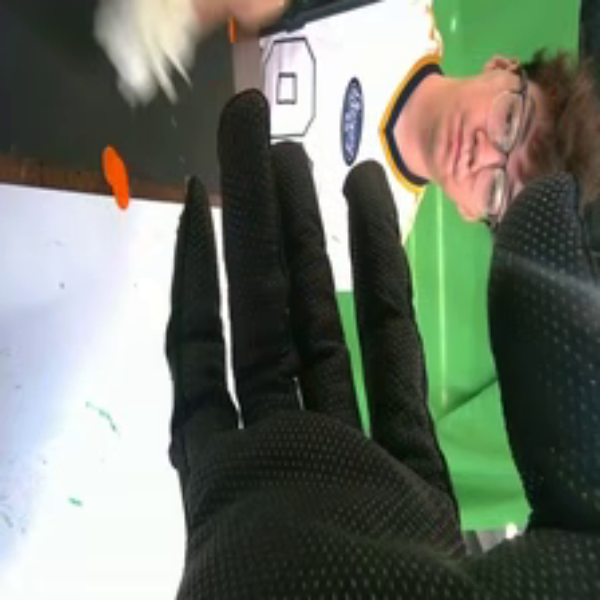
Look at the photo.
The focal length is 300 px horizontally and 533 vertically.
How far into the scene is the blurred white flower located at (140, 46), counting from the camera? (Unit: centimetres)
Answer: 20.2cm.
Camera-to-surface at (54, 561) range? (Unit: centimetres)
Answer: 13.5cm.
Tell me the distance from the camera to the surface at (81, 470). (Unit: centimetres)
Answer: 14.8cm.
